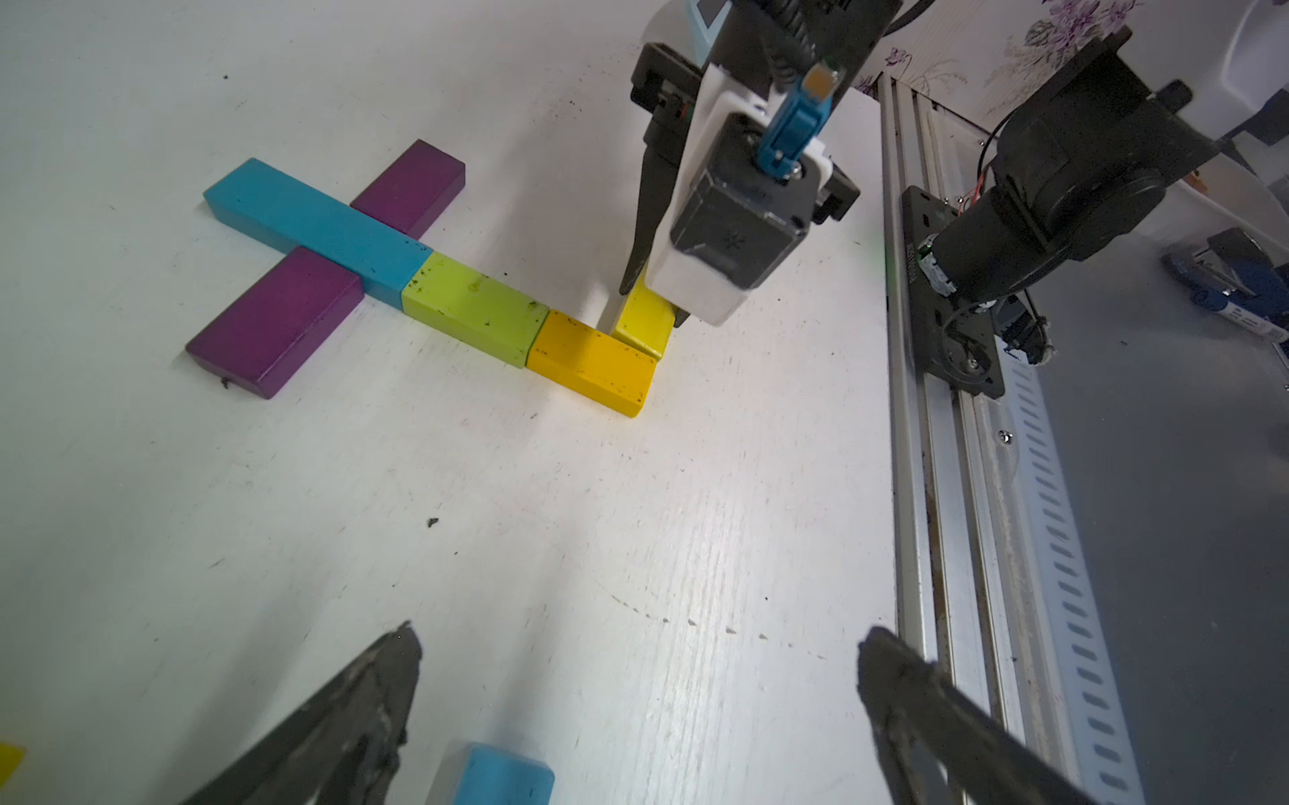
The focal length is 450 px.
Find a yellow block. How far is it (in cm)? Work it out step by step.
Location: (575, 356)
Endpoints: (537, 336), (648, 391)
Apparent size = √((648 - 537)² + (391 - 336)²) = 124 px
Real size ≈ 5.9 cm
Depth = focal length × real size / apparent size = 450 × 5.9 / 124 = 21.4 cm
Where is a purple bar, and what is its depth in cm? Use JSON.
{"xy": [418, 186], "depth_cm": 23.4}
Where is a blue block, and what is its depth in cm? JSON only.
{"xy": [257, 199], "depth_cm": 20.2}
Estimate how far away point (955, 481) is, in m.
0.283
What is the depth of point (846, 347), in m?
0.306
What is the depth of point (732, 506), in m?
0.226
